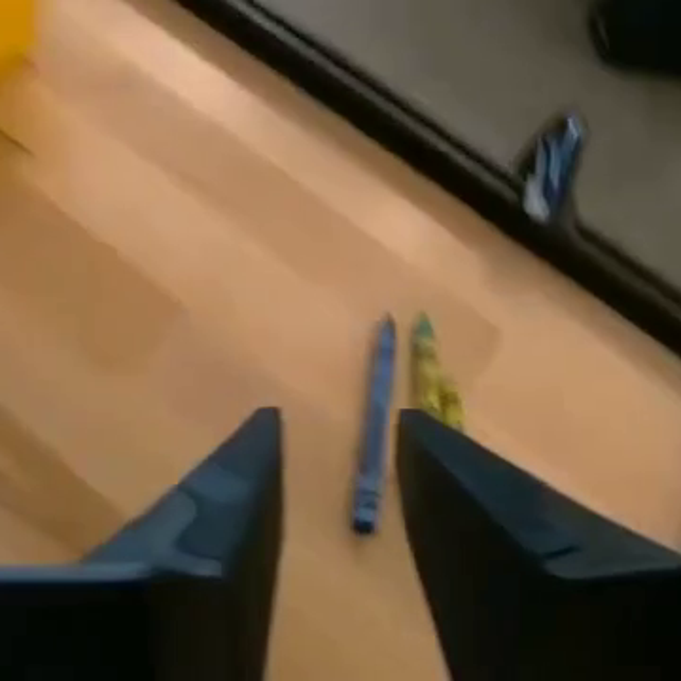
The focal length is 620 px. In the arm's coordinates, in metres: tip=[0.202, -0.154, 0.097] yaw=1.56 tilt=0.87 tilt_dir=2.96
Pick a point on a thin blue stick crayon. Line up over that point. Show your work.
Thin blue stick crayon: pixel (371, 456)
Where the gripper would land: (250, 551)
Error right in the picture ≈ 0.045 m
Error up in the picture ≈ 0.036 m
Picture right, in the arm's axes = (cos(yaw), sin(yaw)) = (cos(1.56), sin(1.56)) = (0.011, 1.000)
Picture up, in the arm's axes = (-sin(yaw), cos(yaw)) = (-1.000, 0.011)
Move = error right × picture right + error up × picture up = 0.045 × (0.011, 1.000) + 0.036 × (-1.000, 0.011) = (-0.036, 0.045) m
Target = tip + move = (0.202, -0.154) + (-0.036, 0.045) = (0.166, -0.109) m
Length of the move = √((-0.036)² + 0.045²) = 0.058 m
Lined up before moving (within 0.02 m)? 0.058 ≥ 0.02, so no
